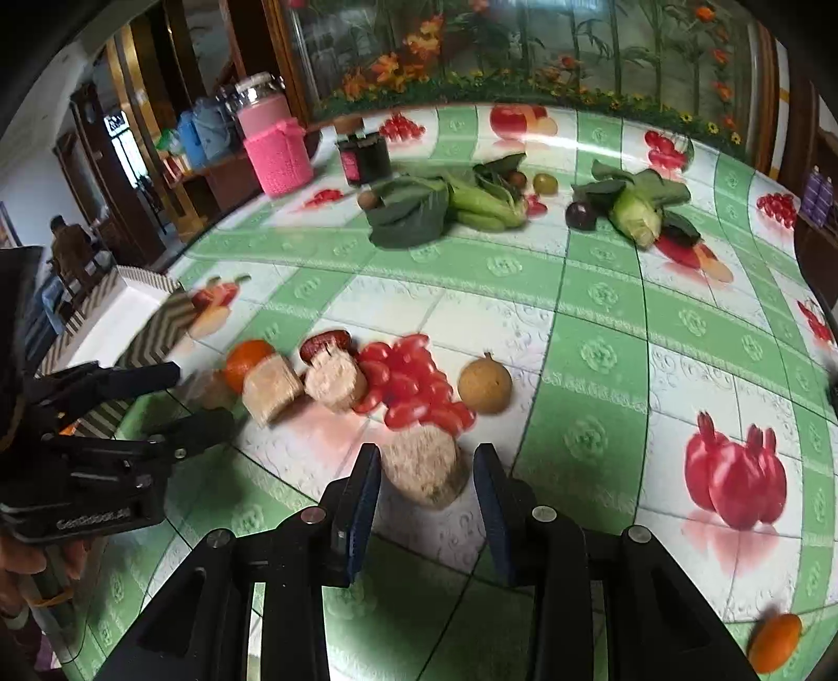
<question>If you stuck a marker halfway between the brown round fruit near (484, 386) and the pink knitted jar, which side of the marker would the pink knitted jar be on, right or left?</question>
<answer>Left</answer>
<question>From the camera's view, the brown round fruit near (484, 386) is not on which side of the pink knitted jar: left or right?</question>
<answer>Left</answer>
<question>Were both items moved onto the same ray from the camera without changing their distances, which would be the occluder, the pink knitted jar or the brown round fruit near (484, 386)?</question>
<answer>The brown round fruit</answer>
<question>Suppose one were moved onto the camera's line of sight to the other, both keeping their distances. Which of the small orange near (249, 353) or the pink knitted jar would be blocked?</question>
<answer>The pink knitted jar</answer>
<question>Suppose a robot must pull the small orange near (249, 353), not push it, so it ends up further off-centre in the image. Which side of the small orange near (249, 353) should the gripper hold, right or left?</question>
<answer>Left</answer>
<question>For a loop over y counting up from 0 in top-left-origin pixel coordinates, which is reached first, the pink knitted jar or the brown round fruit near (484, 386)?</question>
<answer>The pink knitted jar</answer>
